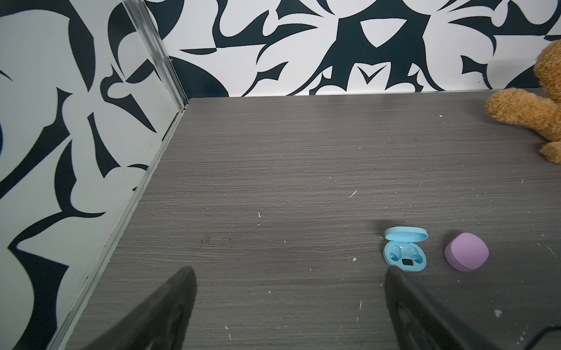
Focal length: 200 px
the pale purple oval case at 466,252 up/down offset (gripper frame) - down: 14.9 cm
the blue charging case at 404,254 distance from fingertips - 28.0 cm
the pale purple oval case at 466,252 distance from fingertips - 34.0 cm
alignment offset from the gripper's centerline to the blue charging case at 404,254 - right: 18.0 cm and down: 15.6 cm
